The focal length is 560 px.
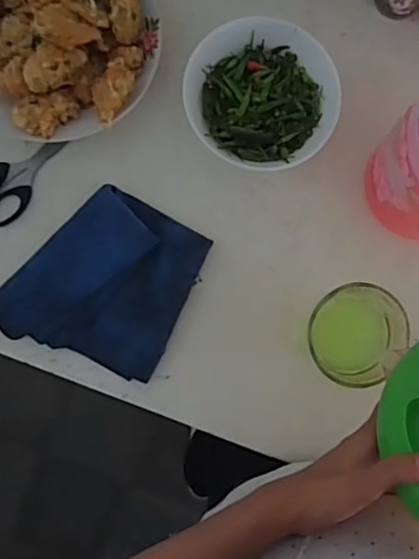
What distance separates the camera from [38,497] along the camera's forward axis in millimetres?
1183

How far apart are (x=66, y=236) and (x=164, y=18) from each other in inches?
8.93

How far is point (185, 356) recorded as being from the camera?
1.802ft

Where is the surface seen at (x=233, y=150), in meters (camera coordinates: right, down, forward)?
(0.023, -0.123, 0.527)

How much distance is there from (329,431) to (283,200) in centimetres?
22.7

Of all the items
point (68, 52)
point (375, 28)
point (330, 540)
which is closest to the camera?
point (330, 540)

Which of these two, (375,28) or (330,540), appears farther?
(375,28)

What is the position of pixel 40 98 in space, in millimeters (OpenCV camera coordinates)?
(-150, -163, 517)

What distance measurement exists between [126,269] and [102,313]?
0.047 metres

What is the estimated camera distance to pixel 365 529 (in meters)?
0.374

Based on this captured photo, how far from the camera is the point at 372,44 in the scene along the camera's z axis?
1.873 feet

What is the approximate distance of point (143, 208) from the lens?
54.4 cm

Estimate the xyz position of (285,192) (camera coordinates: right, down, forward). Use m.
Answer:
(0.077, -0.087, 0.553)

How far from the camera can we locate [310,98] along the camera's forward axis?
1.759 ft

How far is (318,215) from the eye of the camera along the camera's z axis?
55.0 cm

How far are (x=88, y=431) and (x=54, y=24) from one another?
0.934 m

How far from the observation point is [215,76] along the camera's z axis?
53.7 cm

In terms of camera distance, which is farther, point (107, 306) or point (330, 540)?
point (107, 306)

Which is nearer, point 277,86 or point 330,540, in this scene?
point 330,540

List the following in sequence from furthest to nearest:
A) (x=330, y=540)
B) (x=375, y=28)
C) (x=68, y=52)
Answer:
(x=375, y=28) > (x=68, y=52) > (x=330, y=540)

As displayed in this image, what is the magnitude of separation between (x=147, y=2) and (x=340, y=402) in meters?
0.423

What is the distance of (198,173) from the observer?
55.0cm

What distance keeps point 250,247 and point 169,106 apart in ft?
0.513
